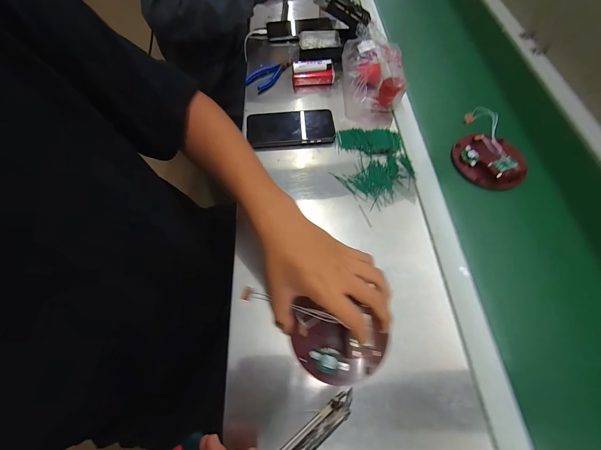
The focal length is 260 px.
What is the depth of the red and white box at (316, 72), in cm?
56.5
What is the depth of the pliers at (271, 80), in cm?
59.3
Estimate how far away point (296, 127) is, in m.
0.491
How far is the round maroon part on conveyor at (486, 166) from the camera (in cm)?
46.2
